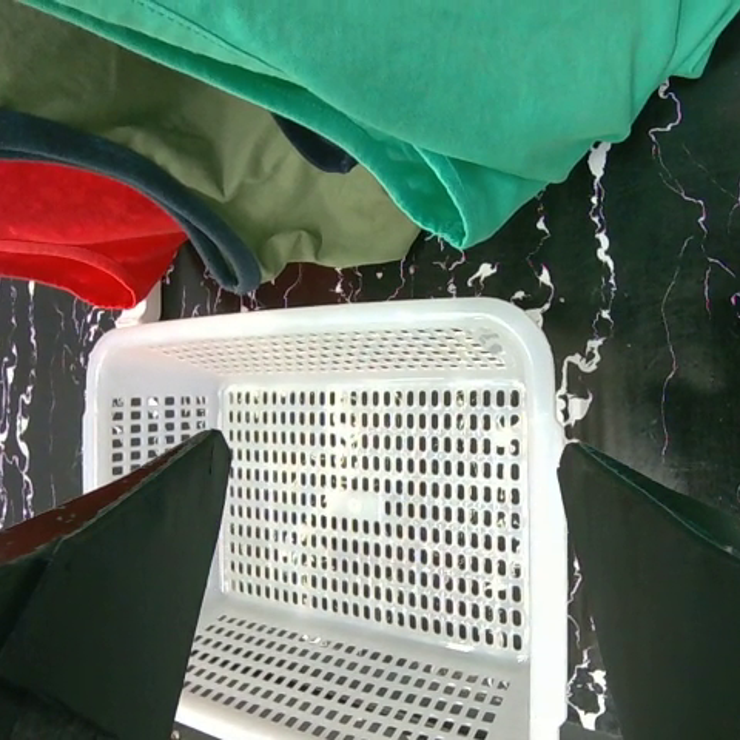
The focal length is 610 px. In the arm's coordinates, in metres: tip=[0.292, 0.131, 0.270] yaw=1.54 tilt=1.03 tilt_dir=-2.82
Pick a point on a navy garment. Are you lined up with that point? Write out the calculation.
Navy garment: at (23, 137)
Going straight down, the gripper lands at: (552, 436)
Offset right in the image ~ -0.189 m
Offset up in the image ~ 0.132 m
Image right, in the arm's axes = (cos(yaw), sin(yaw)) = (cos(1.54), sin(1.54)) = (0.031, 1.000)
Image up, in the arm's axes = (-sin(yaw), cos(yaw)) = (-1.000, 0.031)
Move = offset right * image right + offset up * image up = -0.189 * (0.031, 1.000) + 0.132 * (-1.000, 0.031) = (-0.138, -0.185) m
Goal = tip + move = (0.292, 0.131) + (-0.138, -0.185) = (0.154, -0.054) m
Length of the move = sqrt((-0.138)**2 + (-0.185)**2) = 0.231 m
Lined up (within 0.02 m)? 0.231 >= 0.02, so no
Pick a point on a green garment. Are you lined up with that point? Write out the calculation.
Green garment: at (469, 100)
Going straight down, the gripper lands at: (552, 436)
Offset right in the image ~ -0.007 m
Offset up in the image ~ 0.128 m
Image right, in the arm's axes = (cos(yaw), sin(yaw)) = (cos(1.54), sin(1.54)) = (0.031, 1.000)
Image up, in the arm's axes = (-sin(yaw), cos(yaw)) = (-1.000, 0.031)
Move = offset right * image right + offset up * image up = -0.007 * (0.031, 1.000) + 0.128 * (-1.000, 0.031) = (-0.128, -0.003) m
Goal = tip + move = (0.292, 0.131) + (-0.128, -0.003) = (0.164, 0.128) m
Length of the move = sqrt((-0.128)**2 + (-0.003)**2) = 0.128 m
Lined up (within 0.02 m)? 0.128 >= 0.02, so no
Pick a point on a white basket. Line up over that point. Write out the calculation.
White basket: at (386, 600)
Going straight down, the gripper lands at: (552, 436)
Offset right in the image ~ -0.151 m
Offset up in the image ~ -0.123 m
Image right, in the arm's axes = (cos(yaw), sin(yaw)) = (cos(1.54), sin(1.54)) = (0.031, 1.000)
Image up, in the arm's axes = (-sin(yaw), cos(yaw)) = (-1.000, 0.031)
Move = offset right * image right + offset up * image up = -0.151 * (0.031, 1.000) + (-0.123) * (-1.000, 0.031) = (0.118, -0.155) m
Goal = tip + move = (0.292, 0.131) + (0.118, -0.155) = (0.410, -0.024) m
Length of the move = sqrt(0.118**2 + (-0.155)**2) = 0.195 m
Lined up before moving (within 0.02 m)? 0.195 >= 0.02, so no
